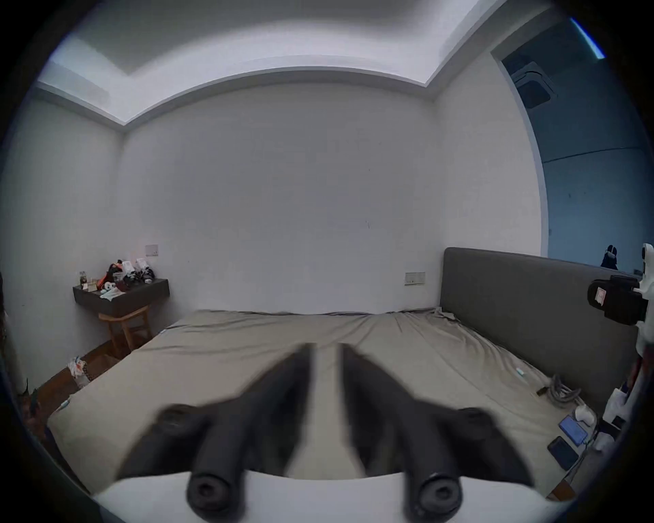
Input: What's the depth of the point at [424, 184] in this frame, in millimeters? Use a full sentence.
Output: The point at [424, 184] is at a depth of 1323 millimeters.
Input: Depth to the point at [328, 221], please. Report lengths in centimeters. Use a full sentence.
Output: The estimated depth of the point at [328, 221] from the camera is 132.4 centimeters.
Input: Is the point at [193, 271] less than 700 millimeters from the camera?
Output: no
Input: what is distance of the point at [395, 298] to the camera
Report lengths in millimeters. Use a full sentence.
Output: The point at [395, 298] lies at roughly 1427 millimeters from the camera.
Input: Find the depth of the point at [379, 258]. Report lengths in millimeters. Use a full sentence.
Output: The camera is separated from the point at [379, 258] by 1378 millimeters.
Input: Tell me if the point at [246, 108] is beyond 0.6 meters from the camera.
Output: yes
